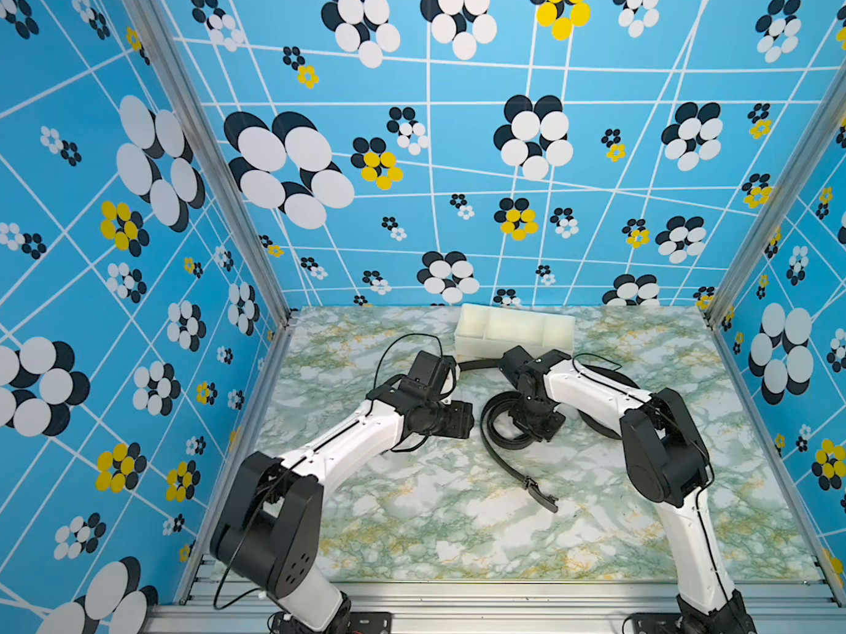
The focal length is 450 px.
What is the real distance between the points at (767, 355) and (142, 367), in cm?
128.1
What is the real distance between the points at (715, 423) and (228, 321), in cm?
112.6
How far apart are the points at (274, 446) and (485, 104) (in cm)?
82.6
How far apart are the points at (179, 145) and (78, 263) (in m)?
0.342
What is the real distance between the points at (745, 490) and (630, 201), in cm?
65.5
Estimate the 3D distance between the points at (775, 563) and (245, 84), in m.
1.306
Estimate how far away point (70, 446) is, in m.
0.616
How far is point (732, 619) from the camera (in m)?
0.648
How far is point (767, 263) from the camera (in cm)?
105.4
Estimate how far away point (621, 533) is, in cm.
86.3
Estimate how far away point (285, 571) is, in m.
0.448
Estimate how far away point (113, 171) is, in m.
0.694
